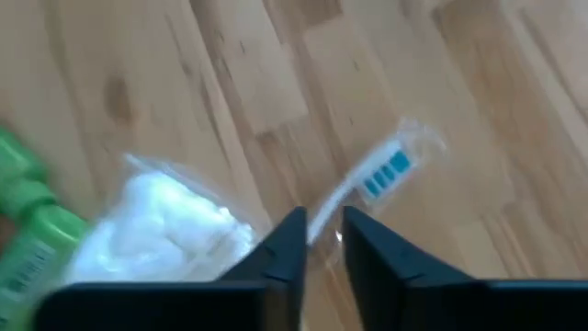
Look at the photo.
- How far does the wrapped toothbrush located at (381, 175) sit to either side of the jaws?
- Right: 3.2 centimeters.
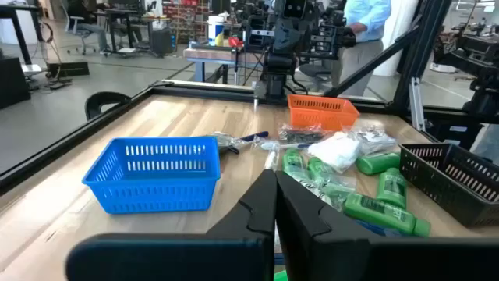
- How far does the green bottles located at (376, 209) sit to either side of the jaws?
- Right: 15.1 centimeters.
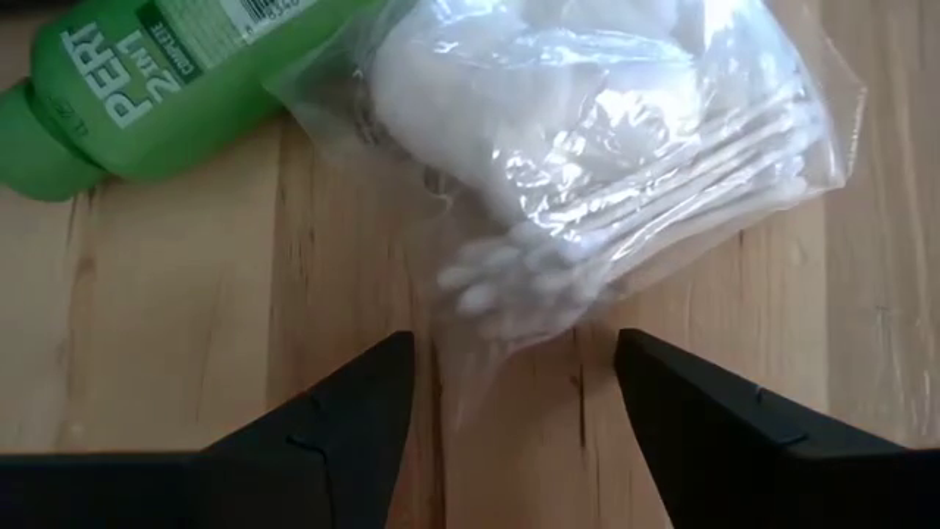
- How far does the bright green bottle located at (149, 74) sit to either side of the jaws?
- Left: 7.4 centimeters.
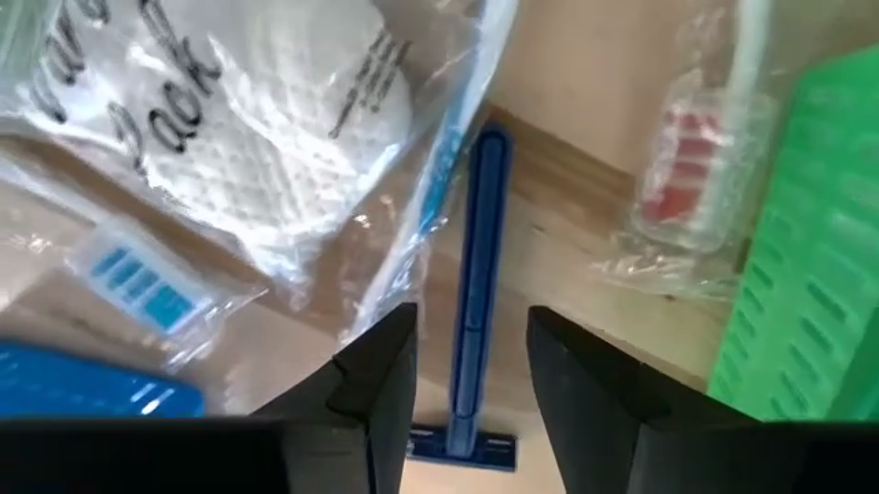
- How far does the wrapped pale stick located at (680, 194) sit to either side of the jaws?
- Right: 5.1 centimeters.
